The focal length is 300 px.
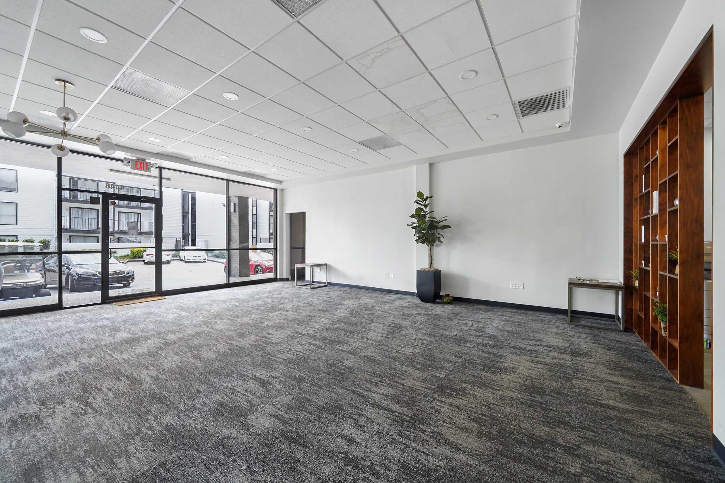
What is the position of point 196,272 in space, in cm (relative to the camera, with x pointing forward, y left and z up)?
(721, 405, -76)

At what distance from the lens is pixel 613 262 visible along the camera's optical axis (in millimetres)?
4559

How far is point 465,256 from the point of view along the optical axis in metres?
5.84

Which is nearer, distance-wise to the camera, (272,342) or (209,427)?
(209,427)

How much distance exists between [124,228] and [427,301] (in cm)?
631

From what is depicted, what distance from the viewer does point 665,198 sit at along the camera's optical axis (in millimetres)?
2918

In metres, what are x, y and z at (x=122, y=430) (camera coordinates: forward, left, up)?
(1.93, 1.57, -1.23)

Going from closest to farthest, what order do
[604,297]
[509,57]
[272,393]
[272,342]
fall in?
[272,393]
[509,57]
[272,342]
[604,297]

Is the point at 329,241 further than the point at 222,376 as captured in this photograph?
Yes

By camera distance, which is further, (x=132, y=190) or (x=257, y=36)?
(x=132, y=190)

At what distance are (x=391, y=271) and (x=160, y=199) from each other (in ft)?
17.7

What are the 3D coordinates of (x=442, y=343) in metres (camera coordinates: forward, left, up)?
(3.53, -0.95, -1.23)

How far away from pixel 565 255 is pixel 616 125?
6.61 ft

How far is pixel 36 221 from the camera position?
5012 millimetres

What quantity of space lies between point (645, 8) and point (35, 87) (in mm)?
5946

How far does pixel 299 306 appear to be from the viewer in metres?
5.55

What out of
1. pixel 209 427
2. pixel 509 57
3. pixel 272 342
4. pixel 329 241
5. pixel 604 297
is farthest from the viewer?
pixel 329 241

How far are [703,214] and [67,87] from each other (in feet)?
21.2

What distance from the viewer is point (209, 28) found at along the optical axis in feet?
8.24

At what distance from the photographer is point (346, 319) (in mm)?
4609

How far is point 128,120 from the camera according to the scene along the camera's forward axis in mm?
4328

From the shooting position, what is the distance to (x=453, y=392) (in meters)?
2.41

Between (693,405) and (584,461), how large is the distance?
134 cm
